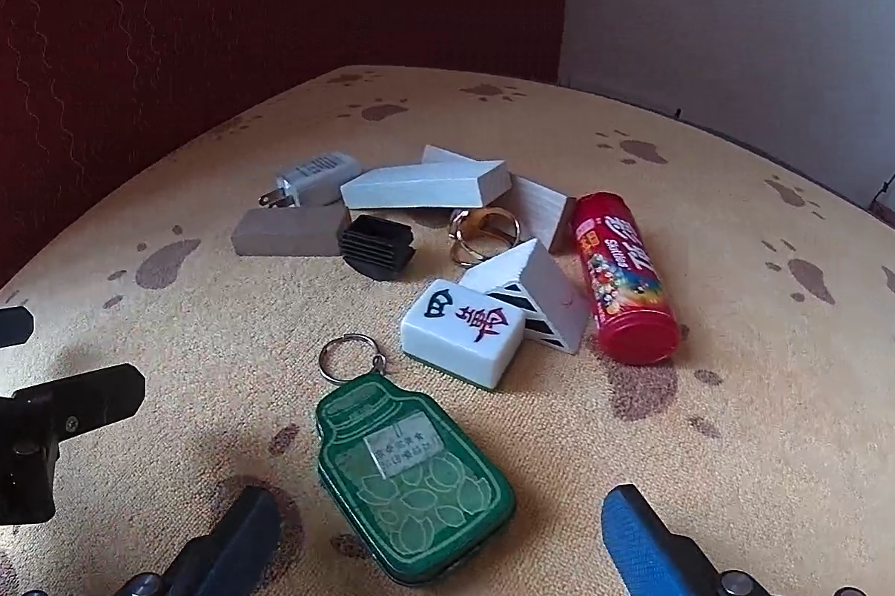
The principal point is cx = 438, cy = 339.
### Give three numbers, x, y, z, in mm: the position of the green jar-shaped keychain relative to the camera, with axes x right, y up, z backward.
(-11, -31, -127)

### Assuming the axes x right, y up, z backward, what is the location of the red candy tube in mm relative to the camera?
(71, 16, -157)

